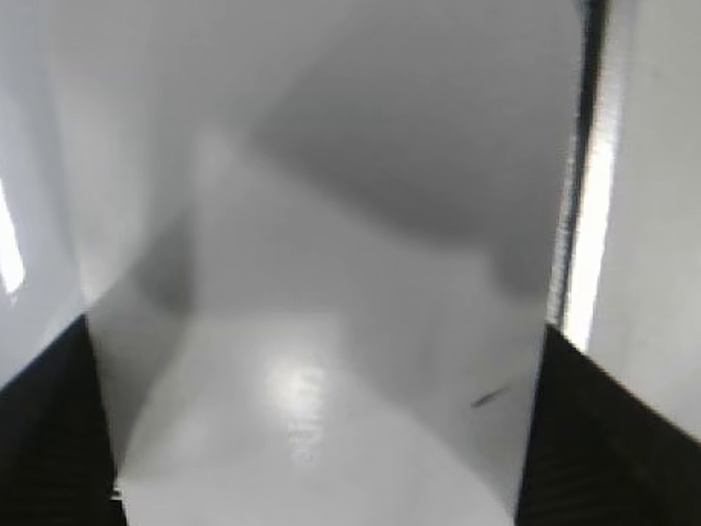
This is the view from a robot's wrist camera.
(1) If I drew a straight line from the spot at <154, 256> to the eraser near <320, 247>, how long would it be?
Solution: approximately 2.2 centimetres
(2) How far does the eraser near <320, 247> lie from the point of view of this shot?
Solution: approximately 9.5 centimetres
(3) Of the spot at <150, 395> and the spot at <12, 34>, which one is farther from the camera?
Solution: the spot at <12, 34>
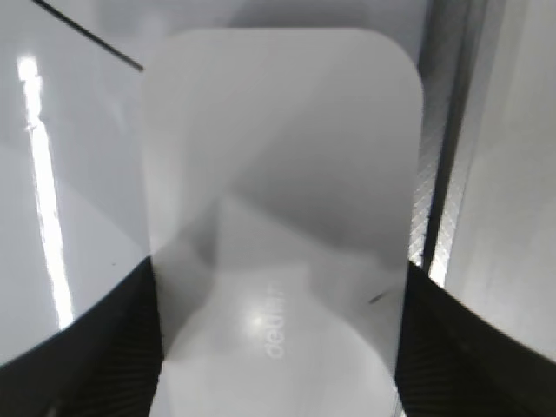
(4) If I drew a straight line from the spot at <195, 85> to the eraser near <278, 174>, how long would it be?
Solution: approximately 2.6 centimetres
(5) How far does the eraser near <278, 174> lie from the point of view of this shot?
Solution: approximately 9.5 centimetres
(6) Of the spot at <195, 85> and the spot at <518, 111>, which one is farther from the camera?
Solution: the spot at <518, 111>
